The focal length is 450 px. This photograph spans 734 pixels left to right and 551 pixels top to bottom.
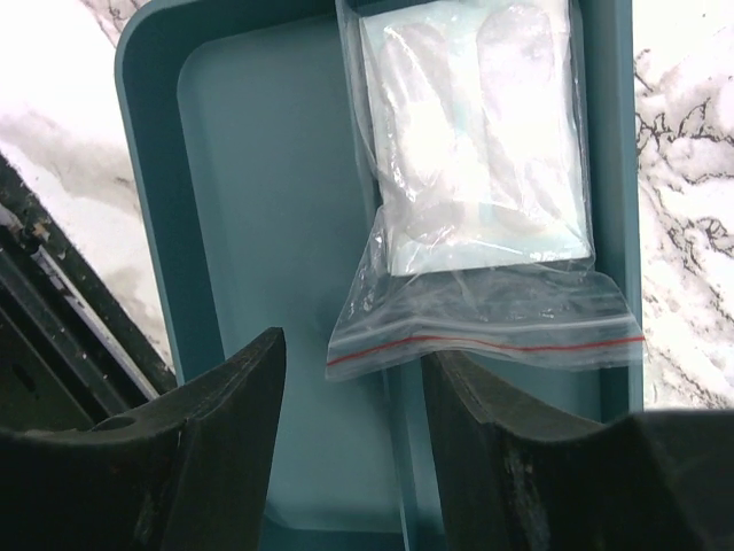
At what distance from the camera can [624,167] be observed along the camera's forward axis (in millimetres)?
126

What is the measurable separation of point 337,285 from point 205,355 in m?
0.060

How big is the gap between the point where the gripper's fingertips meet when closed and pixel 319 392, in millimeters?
48

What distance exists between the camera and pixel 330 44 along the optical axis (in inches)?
6.28

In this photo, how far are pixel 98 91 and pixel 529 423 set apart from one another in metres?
0.200

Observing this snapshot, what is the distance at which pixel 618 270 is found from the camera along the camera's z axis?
13.3 centimetres

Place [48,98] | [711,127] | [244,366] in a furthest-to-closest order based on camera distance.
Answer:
[48,98], [711,127], [244,366]

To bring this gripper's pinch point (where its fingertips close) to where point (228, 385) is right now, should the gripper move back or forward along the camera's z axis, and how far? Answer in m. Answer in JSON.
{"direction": "back", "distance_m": 0.054}

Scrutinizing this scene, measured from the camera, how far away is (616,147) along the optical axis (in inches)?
5.02

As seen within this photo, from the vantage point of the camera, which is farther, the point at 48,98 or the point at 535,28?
the point at 48,98

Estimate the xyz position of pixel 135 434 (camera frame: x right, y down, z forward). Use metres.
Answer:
(-0.035, 0.023, 0.066)

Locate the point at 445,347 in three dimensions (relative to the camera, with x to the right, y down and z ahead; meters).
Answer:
(0.021, 0.019, 0.125)

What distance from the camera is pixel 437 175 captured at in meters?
0.157

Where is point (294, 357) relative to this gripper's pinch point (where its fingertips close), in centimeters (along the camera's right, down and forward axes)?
(-2.5, 1.3, 3.6)

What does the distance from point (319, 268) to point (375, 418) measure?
0.213 ft

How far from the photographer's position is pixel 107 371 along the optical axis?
21.0cm

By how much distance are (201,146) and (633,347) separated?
0.538 feet

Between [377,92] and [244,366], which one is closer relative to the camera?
[244,366]

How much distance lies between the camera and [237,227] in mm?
179

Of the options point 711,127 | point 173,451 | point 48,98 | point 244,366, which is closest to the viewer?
point 173,451

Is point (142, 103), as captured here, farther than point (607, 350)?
Yes

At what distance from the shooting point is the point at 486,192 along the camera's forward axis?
6.07 inches

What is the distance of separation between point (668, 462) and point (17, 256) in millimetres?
261

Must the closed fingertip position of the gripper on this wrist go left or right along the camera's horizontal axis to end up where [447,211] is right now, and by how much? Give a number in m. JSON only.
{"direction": "right", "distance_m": 0.033}

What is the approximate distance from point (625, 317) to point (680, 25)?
0.307 feet

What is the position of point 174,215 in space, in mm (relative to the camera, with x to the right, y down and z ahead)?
(-73, -24, 168)

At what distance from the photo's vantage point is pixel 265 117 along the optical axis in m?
0.169
